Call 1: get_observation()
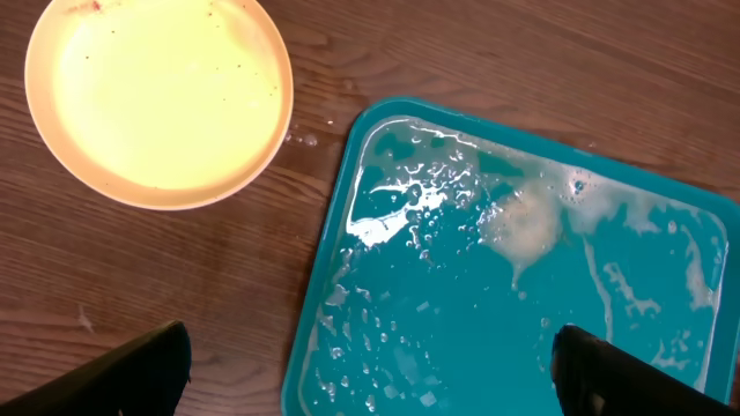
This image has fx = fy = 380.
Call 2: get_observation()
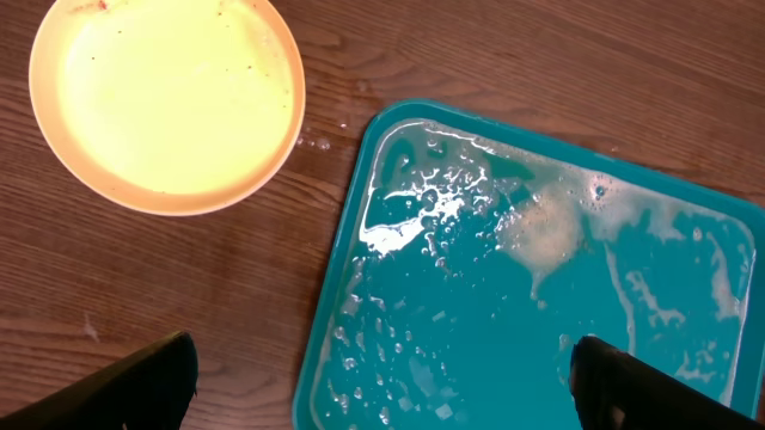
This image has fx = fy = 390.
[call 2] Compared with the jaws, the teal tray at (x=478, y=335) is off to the right.
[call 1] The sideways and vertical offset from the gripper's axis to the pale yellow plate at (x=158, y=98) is 168mm left and 21mm up.
